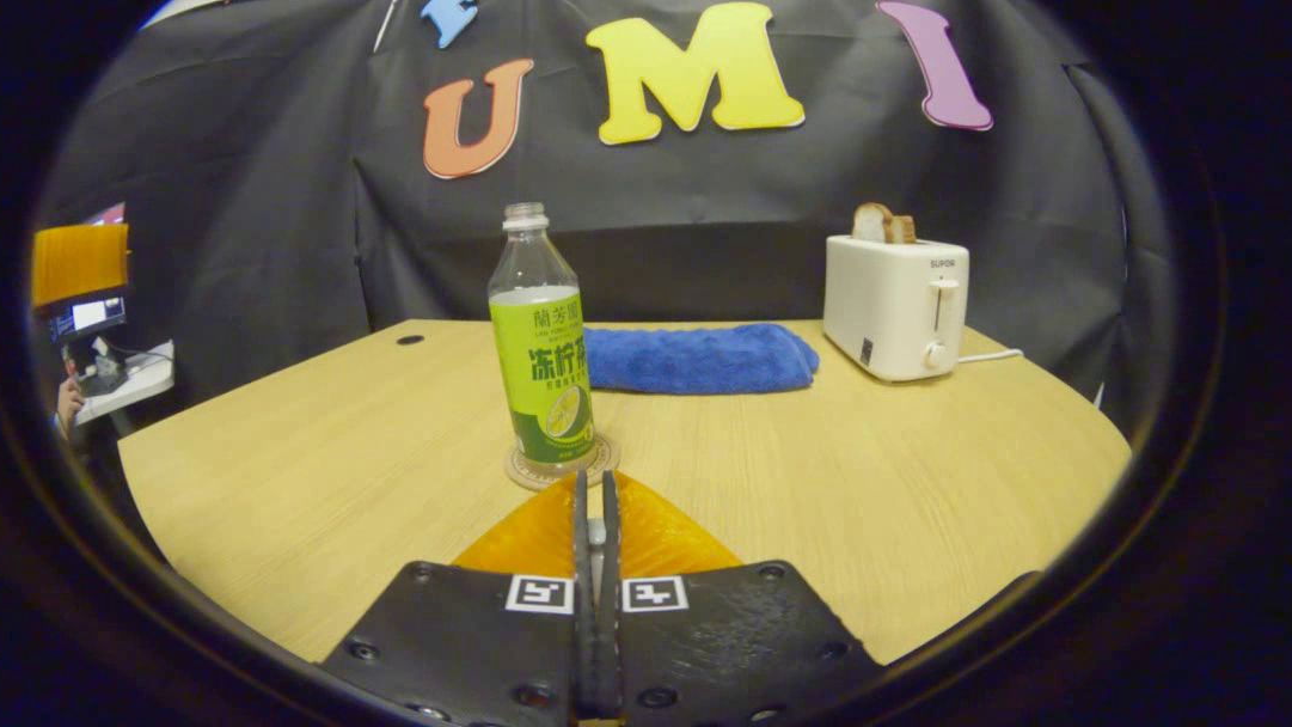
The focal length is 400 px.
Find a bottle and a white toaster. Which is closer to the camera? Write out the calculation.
Bottle: at (533, 282), depth ≈ 25.0 cm
White toaster: at (895, 282), depth ≈ 32.3 cm
Compare the depths: 25.0 < 32.3
Answer: bottle
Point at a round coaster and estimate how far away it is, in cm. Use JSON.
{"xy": [608, 456], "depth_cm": 30.7}
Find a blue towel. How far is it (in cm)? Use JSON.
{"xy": [752, 358], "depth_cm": 46.4}
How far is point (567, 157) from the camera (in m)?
0.713
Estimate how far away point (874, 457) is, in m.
0.242
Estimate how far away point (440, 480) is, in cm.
28.7
